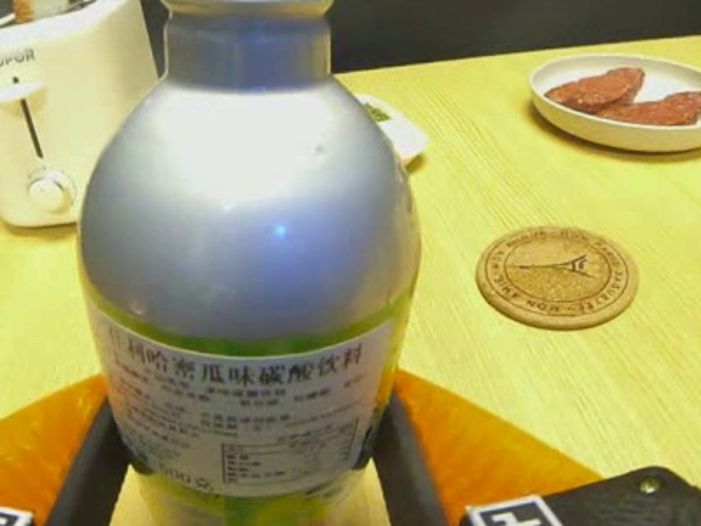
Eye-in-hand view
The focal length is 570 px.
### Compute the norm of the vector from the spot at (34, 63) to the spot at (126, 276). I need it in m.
0.274 m

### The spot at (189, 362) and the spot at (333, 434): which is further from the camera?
the spot at (333, 434)

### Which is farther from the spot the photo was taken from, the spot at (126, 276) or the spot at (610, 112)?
the spot at (610, 112)

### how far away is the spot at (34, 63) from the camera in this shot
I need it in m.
0.276 m

